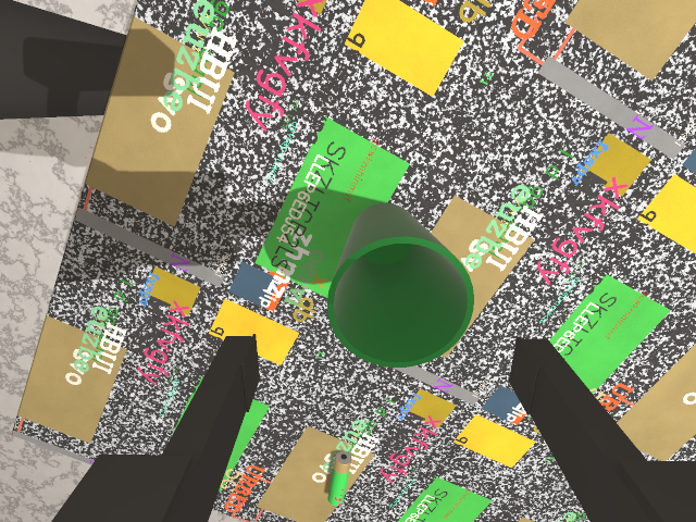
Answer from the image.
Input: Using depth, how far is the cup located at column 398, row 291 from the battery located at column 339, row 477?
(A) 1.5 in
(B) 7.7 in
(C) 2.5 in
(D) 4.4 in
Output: (B)
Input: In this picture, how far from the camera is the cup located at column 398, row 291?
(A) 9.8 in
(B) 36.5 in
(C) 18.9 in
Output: (A)
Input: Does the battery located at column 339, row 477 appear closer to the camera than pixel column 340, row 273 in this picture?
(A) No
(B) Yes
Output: (A)
